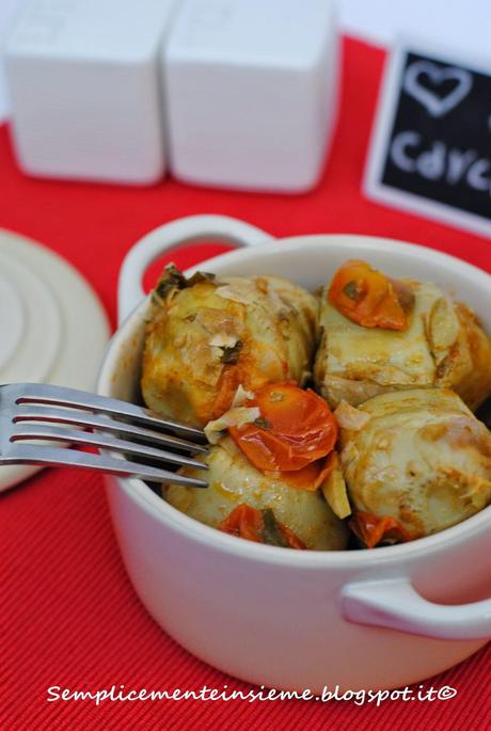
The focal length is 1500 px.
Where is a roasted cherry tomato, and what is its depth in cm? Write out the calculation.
Location: (287, 429)
Endpoints: (238, 446), (331, 413)
Size in the image = sqrt((331 - 238)^2 + (446 - 413)^2) = 99 px
Real size ≈ 2.4 cm
Distance = focal length * real size / size in the image = 1500 * 2.4 / 99 = 36.4 cm
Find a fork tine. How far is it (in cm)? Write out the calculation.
Location: (95, 404)
Endpoints: (10, 385), (202, 430)
Size in the image = sqrt((202 - 10)^2 + (430 - 385)^2) = 197 px
Real size ≈ 5.0 cm
Distance = focal length * real size / size in the image = 1500 * 5.0 / 197 = 38.1 cm
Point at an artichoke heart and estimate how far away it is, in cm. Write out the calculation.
Location: (257, 496)
Endpoints: (180, 473), (347, 530)
Size in the image = sqrt((347 - 180)^2 + (530 - 473)^2) = 176 px
Real size ≈ 4.3 cm
Distance = focal length * real size / size in the image = 1500 * 4.3 / 176 = 36.6 cm
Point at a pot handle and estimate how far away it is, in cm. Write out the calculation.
Location: (173, 240)
Endpoints: (119, 282), (243, 221)
Size in the image = sqrt((243 - 119)^2 + (282 - 221)^2) = 138 px
Real size ≈ 4.0 cm
Distance = focal length * real size / size in the image = 1500 * 4.0 / 138 = 43.5 cm
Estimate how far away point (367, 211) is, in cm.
54.9
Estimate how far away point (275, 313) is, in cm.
38.7
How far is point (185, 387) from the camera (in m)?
0.376
